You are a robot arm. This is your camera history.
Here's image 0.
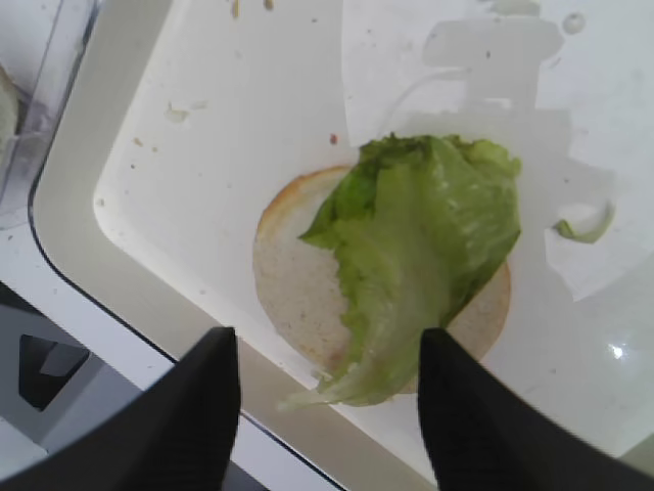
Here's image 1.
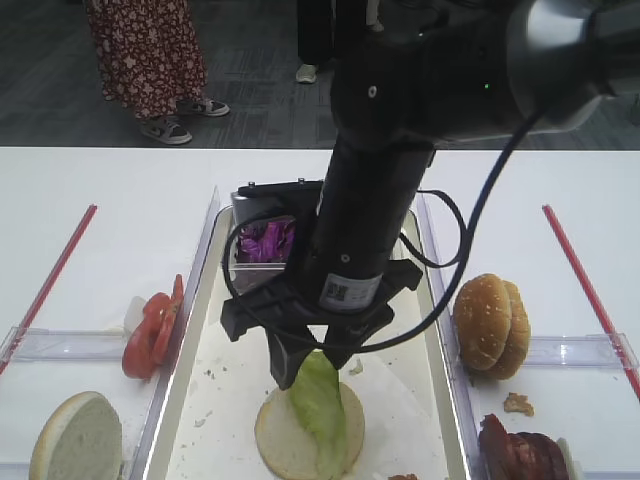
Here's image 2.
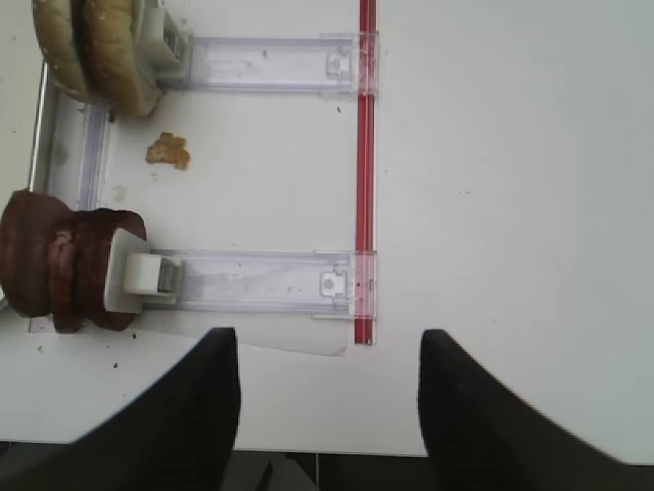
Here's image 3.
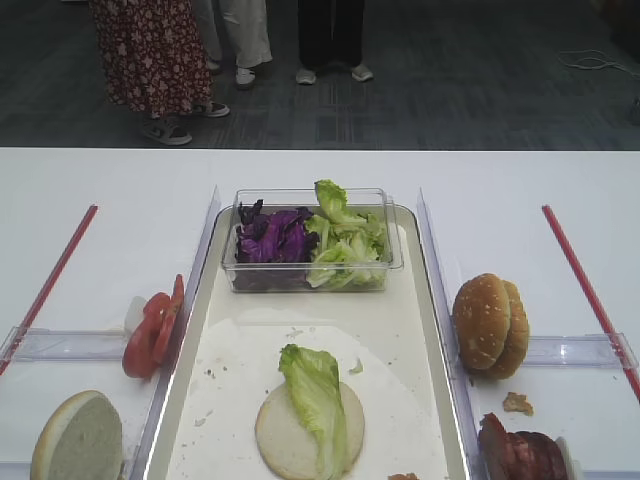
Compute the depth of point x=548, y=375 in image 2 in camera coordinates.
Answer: 276mm
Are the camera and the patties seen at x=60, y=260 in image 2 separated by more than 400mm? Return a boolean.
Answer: false
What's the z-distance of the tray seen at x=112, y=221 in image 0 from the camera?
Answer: 223mm
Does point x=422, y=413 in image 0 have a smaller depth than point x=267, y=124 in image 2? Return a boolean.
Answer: true
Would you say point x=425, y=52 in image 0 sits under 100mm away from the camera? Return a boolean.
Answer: false
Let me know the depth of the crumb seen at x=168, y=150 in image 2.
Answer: 302mm
